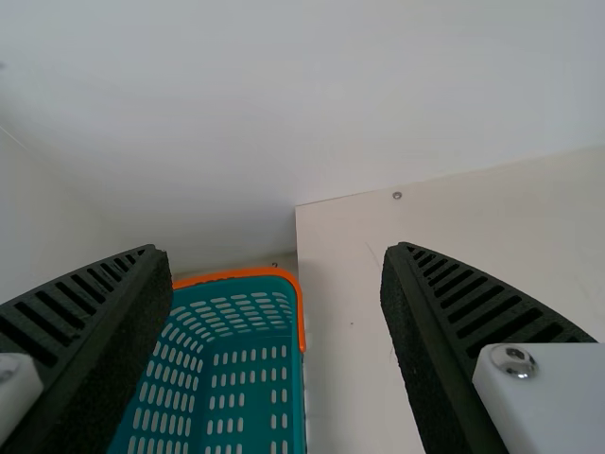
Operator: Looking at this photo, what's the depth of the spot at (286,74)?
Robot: Around 44.6 cm
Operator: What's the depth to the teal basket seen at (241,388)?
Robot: Around 63.7 cm
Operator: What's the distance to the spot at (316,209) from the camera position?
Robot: Around 63.1 cm
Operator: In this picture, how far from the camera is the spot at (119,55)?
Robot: Around 42.0 cm
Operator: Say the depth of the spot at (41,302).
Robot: Around 8.4 cm
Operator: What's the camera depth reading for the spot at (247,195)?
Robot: Around 61.9 cm
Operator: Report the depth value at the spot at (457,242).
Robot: Around 53.3 cm
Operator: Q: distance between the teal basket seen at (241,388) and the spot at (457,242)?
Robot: Around 43.2 cm
